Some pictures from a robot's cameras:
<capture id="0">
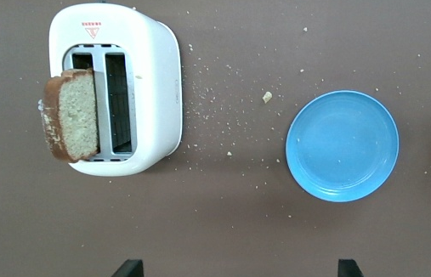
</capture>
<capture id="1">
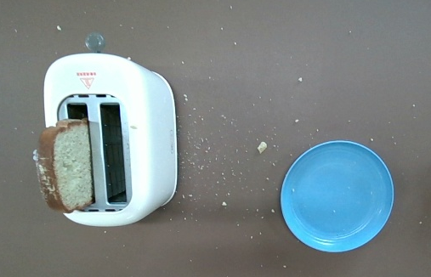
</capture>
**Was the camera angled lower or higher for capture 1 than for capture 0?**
higher

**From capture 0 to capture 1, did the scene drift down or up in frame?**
down

